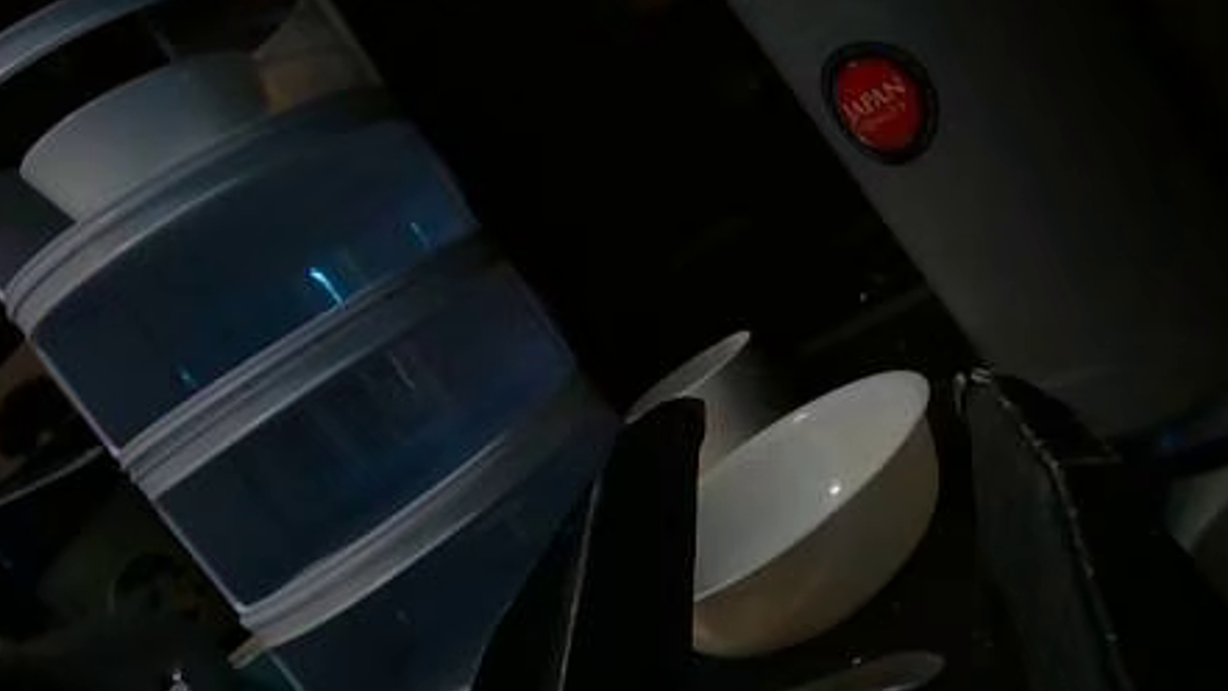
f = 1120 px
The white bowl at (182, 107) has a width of 0.05 m.
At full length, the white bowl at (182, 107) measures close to 0.13 m.
